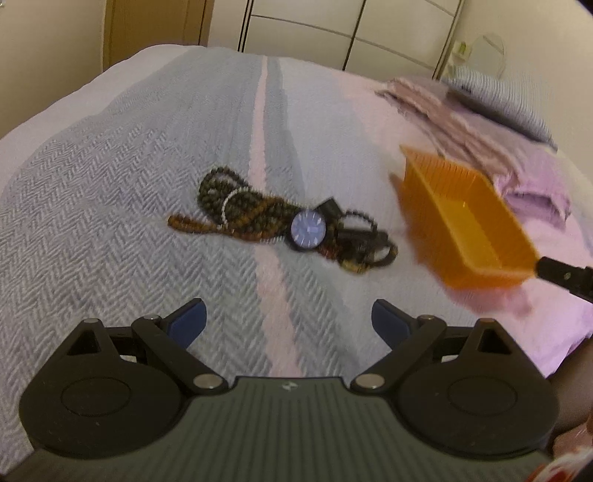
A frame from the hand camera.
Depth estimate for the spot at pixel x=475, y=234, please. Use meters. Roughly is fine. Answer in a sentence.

From the viewpoint of this photo, the spot at pixel x=475, y=234 is 0.40 m away.

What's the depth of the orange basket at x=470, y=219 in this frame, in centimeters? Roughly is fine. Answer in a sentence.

The estimated depth of the orange basket at x=470, y=219 from the camera is 43 cm.

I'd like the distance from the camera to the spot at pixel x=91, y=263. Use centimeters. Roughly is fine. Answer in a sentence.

Relative to the camera, the spot at pixel x=91, y=263 sits at a depth of 18 cm.

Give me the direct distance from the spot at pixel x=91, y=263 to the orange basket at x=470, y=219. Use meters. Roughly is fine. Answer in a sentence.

From the spot at pixel x=91, y=263 to the orange basket at x=470, y=219 it is 0.55 m.

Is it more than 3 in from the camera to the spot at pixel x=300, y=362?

Yes

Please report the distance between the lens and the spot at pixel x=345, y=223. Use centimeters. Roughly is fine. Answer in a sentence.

The camera sees the spot at pixel x=345, y=223 at a depth of 33 cm.

